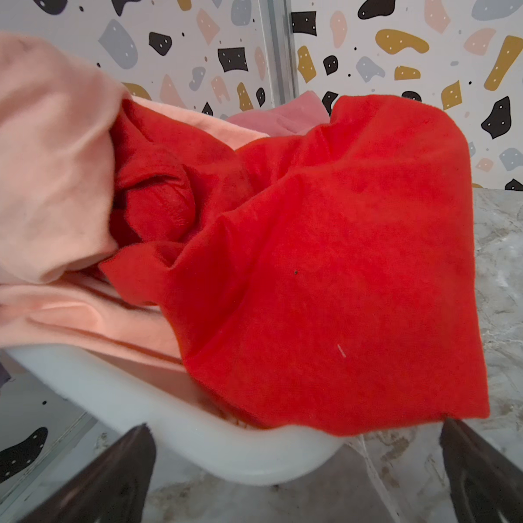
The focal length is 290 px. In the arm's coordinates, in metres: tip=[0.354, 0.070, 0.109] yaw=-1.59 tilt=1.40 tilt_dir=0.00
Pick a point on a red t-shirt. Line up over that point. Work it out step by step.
Red t-shirt: at (314, 271)
Going straight down, the gripper lands: below the image
Gap right in the image ≈ 0.010 m
Gap up in the image ≈ 0.043 m
Image right, in the arm's axes = (cos(yaw), sin(yaw)) = (cos(-1.59), sin(-1.59)) = (-0.019, -1.000)
Image up, in the arm's axes = (-sin(yaw), cos(yaw)) = (1.000, -0.019)
Move = gap right × image right + gap up × image up = 0.010 × (-0.019, -1.000) + 0.043 × (1.000, -0.019) = (0.043, -0.011) m
New position = tip + move = (0.354, 0.070) + (0.043, -0.011) = (0.397, 0.059) m
Length of the move = √(0.043² + (-0.011)²) = 0.044 m
Lined up before moving (within 0.02 m)? 0.044 ≥ 0.02, so no
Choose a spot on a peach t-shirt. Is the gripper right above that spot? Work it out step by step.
Peach t-shirt: at (33, 158)
Going straight down, the gripper lands: below the image
Gap right in the image ≈ -0.090 m
Gap up in the image ≈ 0.067 m
Image right, in the arm's axes = (cos(yaw), sin(yaw)) = (cos(-1.59), sin(-1.59)) = (-0.019, -1.000)
Image up, in the arm's axes = (-sin(yaw), cos(yaw)) = (1.000, -0.019)
Move = gap right × image right + gap up × image up = -0.090 × (-0.019, -1.000) + 0.067 × (1.000, -0.019) = (0.069, 0.089) m
New position = tip + move = (0.354, 0.070) + (0.069, 0.089) = (0.423, 0.159) m
Length of the move = √(0.069² + 0.089²) = 0.113 m
Lined up (within 0.02 m)? 0.113 ≥ 0.02, so no
